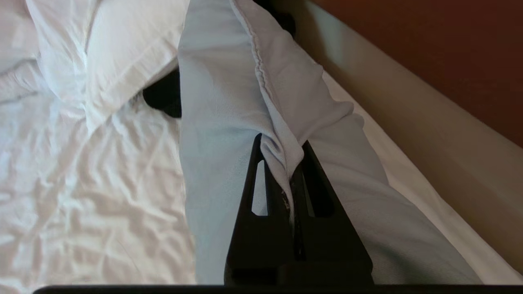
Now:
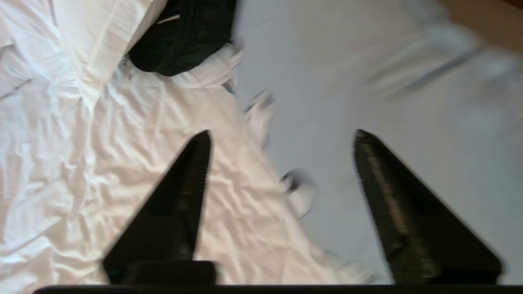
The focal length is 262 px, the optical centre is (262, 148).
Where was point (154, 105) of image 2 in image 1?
[152, 141]
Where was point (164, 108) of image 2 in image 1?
[162, 146]
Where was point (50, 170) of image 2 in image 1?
[23, 183]
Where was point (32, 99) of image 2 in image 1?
[32, 110]
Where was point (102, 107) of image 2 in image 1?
[100, 132]
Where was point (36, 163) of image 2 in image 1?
[10, 173]
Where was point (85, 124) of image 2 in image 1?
[77, 145]
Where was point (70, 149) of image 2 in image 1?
[53, 166]
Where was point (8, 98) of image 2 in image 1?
[6, 104]
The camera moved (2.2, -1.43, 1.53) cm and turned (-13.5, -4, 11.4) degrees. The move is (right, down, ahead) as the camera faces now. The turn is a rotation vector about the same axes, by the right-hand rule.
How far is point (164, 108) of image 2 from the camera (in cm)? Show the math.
In image 1: (162, 146)
Lens distortion: small
Without the rotation = (162, 146) rotated by (13.5, 4, -11.4) degrees = (176, 102)
Disparity in x = 176 - 164 = 12 px
Pixels from centre = 176 - 262 = -86 px
Depth = (focal length × move right - pixels from centre × move ahead) / disparity = (262 × 2.2 - (-86) × 1.53) / 12 = (576.4 - (-131.58)) / 12 = 707.98 / 12 = 59.0 cm
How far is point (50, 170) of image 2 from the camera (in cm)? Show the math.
In image 1: (23, 183)
Lens distortion: small
Without the rotation = (23, 183) rotated by (13.5, 4, -11.4) degrees = (64, 162)
Disparity in x = 64 - 50 = 14 px
Pixels from centre = 64 - 262 = -198 px
Depth = (focal length × move right - pixels from centre × move ahead) / disparity = (262 × 2.2 - (-198) × 1.53) / 14 = (576.4 - (-302.94)) / 14 = 879.34 / 14 = 62.8 cm
